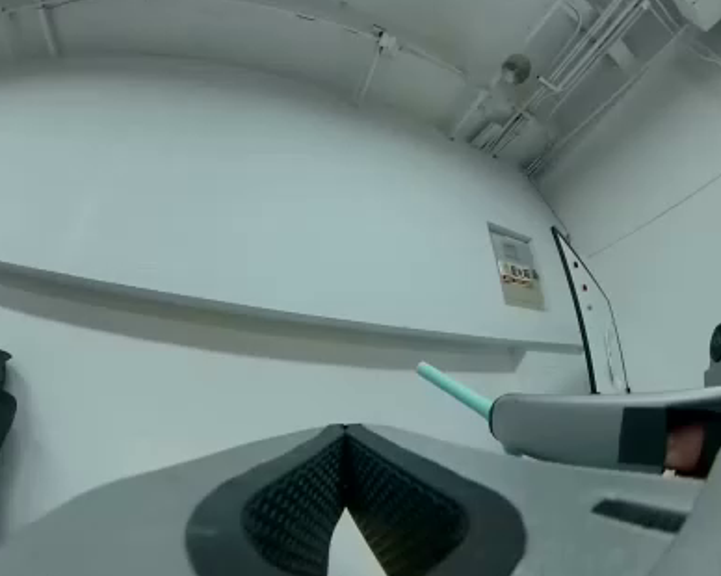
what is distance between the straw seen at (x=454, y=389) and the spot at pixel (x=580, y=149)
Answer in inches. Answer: around 116.0 inches
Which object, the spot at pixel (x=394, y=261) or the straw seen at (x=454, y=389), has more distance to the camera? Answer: the spot at pixel (x=394, y=261)
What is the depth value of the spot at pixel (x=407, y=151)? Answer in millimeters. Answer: around 1756 millimeters
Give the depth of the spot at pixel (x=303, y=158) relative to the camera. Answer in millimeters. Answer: around 1387 millimeters
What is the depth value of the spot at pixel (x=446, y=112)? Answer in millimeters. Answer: around 1976 millimeters
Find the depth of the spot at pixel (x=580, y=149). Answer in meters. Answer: around 2.001 meters
